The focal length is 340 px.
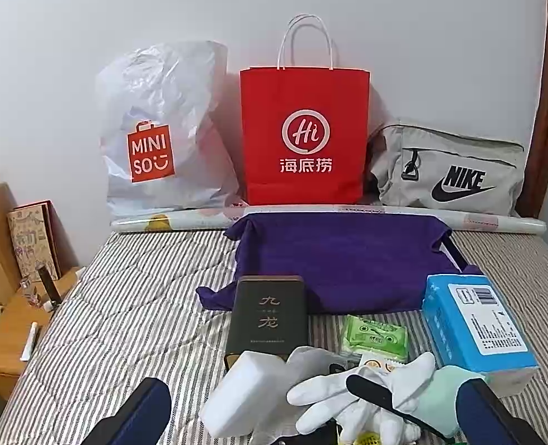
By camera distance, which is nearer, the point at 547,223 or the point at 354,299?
the point at 354,299

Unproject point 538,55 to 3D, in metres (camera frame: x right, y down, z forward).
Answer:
(0.627, -0.462, 0.592)

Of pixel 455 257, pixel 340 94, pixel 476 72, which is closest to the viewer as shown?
pixel 455 257

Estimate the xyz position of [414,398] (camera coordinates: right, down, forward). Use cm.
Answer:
(11.6, 14.4, 23.9)

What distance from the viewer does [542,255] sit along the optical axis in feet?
1.731

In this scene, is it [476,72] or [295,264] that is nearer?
[295,264]

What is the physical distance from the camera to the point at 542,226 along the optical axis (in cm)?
57.4

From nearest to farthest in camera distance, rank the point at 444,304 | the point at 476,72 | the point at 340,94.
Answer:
the point at 444,304 < the point at 340,94 < the point at 476,72

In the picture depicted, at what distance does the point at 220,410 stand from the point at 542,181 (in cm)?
90.6

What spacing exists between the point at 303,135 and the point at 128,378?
48.0 cm

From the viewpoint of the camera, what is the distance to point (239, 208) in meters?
0.604

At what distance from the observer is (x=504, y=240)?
22.54 inches

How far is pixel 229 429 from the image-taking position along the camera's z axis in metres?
0.246

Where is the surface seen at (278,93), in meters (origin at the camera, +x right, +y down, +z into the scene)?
(0.003, -0.230, 0.577)

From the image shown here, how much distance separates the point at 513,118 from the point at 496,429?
0.874 m

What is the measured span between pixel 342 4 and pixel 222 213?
1.604 feet

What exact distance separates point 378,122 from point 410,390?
607 mm

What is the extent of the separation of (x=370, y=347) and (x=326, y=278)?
15.2 cm

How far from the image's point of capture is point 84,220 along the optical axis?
2.665 ft

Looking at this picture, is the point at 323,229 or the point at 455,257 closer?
the point at 455,257

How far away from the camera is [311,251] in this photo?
535 mm

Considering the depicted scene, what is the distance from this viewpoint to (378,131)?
652 millimetres

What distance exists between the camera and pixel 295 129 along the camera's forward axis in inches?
23.83
